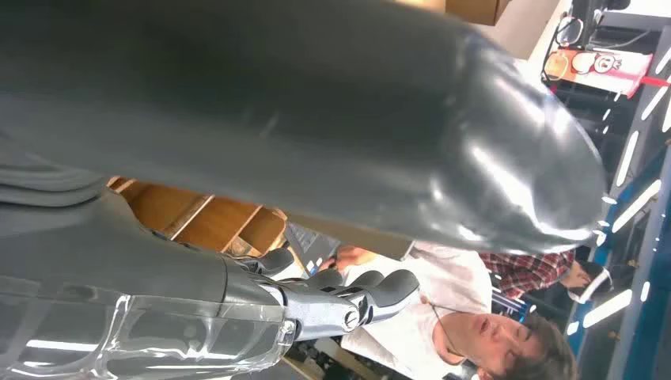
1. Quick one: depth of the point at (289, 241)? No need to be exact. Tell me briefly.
Around 60 centimeters.
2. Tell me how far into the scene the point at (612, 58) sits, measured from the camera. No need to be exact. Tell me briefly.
That's 57 centimeters.
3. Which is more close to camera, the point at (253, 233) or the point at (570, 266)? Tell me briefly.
It looks like the point at (253, 233) is nearer.
